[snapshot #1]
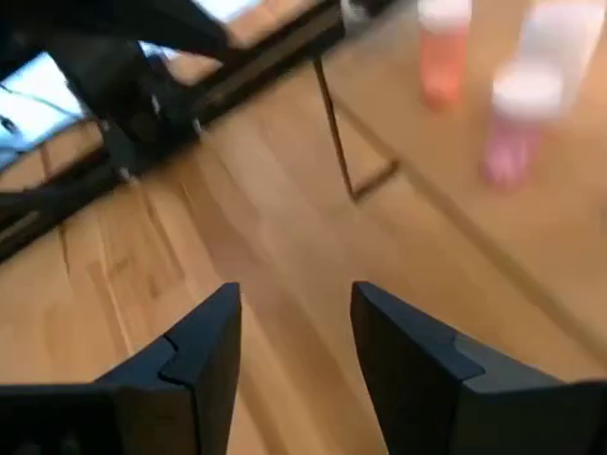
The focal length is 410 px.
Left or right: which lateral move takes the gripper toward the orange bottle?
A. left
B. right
B
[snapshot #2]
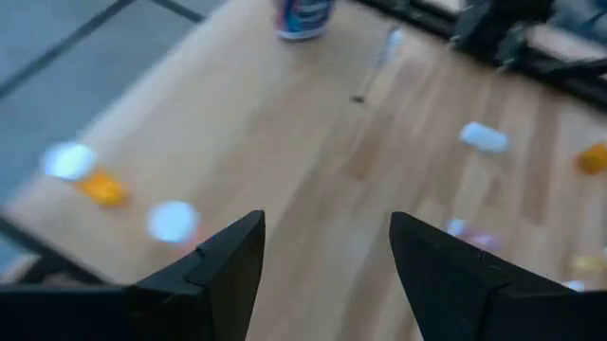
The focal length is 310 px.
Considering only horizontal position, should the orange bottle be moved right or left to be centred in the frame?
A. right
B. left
A
